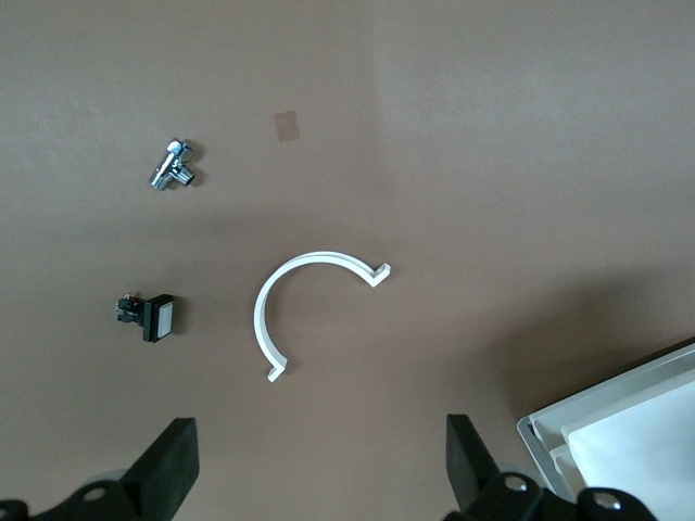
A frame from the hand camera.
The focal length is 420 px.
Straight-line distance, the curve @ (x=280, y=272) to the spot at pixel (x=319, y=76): 0.217m.
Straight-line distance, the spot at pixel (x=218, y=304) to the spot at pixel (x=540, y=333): 0.390m.
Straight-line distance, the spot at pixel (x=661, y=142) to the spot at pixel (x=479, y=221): 0.210m.
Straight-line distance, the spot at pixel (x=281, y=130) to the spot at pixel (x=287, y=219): 0.097m.
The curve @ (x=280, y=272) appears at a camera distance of 0.482m.
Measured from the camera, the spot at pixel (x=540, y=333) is 0.507m away.
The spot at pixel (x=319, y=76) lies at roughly 0.441m from the camera.
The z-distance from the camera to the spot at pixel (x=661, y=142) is 0.451m.
